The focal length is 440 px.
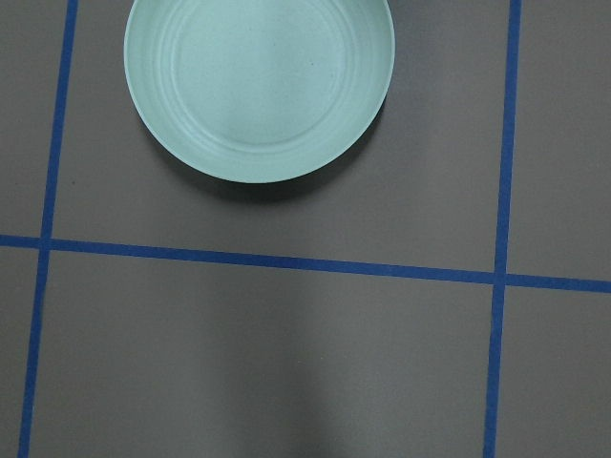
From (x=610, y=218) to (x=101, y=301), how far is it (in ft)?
1.495

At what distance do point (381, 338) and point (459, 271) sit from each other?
0.090 meters

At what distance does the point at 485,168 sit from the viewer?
0.387 metres

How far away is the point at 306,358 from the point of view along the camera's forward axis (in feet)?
1.274

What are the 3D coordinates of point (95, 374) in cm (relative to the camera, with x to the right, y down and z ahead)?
(-18.9, 13.3, 39.6)

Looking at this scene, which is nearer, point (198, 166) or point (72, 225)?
point (198, 166)

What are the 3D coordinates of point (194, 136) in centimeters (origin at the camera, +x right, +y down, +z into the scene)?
(-9.8, -8.0, 38.9)

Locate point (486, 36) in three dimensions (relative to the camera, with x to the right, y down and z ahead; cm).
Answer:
(16.1, -17.0, 39.2)

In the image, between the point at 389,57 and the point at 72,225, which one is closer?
the point at 389,57

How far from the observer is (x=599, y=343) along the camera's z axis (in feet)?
1.235

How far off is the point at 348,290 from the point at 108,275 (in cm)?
21.8

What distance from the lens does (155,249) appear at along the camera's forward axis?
0.398 metres

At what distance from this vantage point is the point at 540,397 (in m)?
0.377

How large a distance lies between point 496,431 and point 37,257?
1.433ft

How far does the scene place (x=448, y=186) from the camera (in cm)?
38.8

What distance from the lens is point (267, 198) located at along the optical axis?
1.297ft

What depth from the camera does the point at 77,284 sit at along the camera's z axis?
40.0 cm

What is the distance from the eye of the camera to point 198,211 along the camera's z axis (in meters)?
0.398

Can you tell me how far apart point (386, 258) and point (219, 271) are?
0.490 feet

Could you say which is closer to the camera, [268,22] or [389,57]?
[389,57]

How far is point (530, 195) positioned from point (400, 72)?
0.158 m
